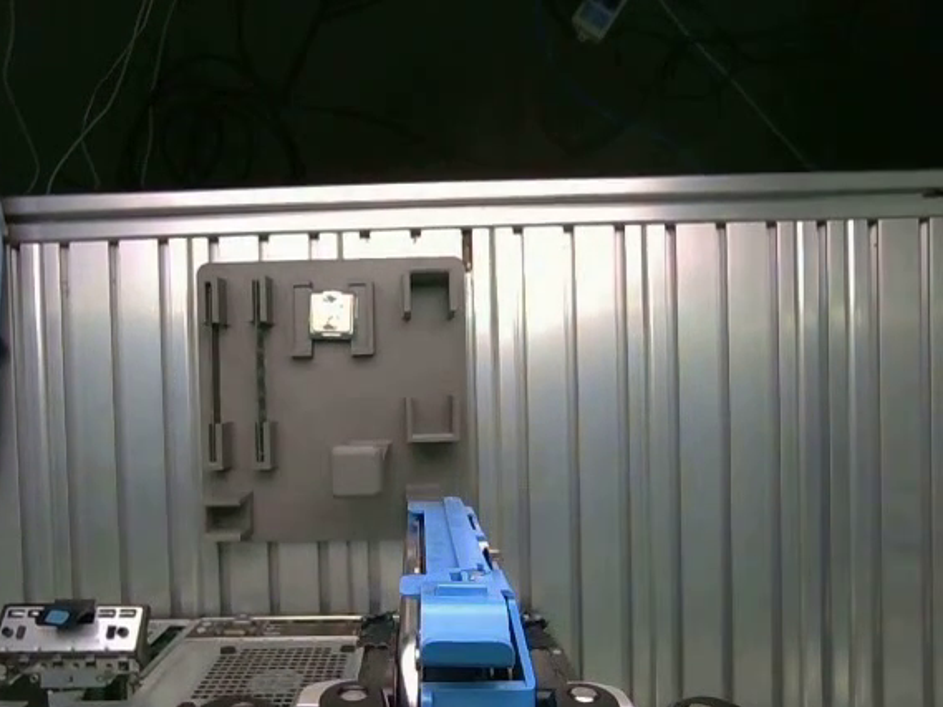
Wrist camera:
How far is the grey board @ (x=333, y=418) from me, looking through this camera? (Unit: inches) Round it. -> 20
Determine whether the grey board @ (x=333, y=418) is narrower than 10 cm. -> No
